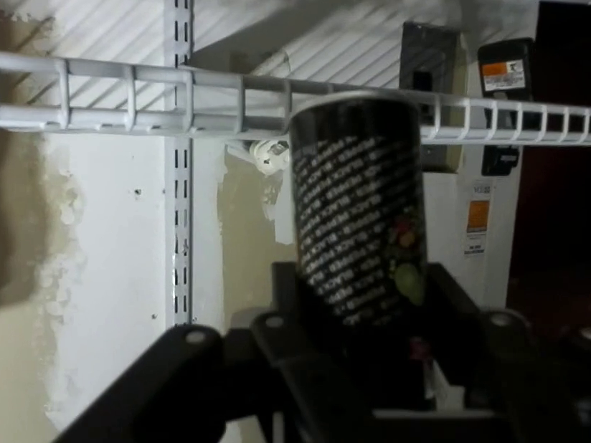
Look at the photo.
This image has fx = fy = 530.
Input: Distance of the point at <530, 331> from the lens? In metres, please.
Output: approximately 0.126 metres
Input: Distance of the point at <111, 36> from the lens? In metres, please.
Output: approximately 0.492 metres
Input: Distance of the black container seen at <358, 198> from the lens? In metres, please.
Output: approximately 0.145 metres
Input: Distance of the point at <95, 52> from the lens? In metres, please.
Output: approximately 0.487 metres
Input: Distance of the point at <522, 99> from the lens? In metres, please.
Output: approximately 0.478 metres
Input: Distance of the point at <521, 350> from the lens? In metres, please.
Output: approximately 0.111 metres
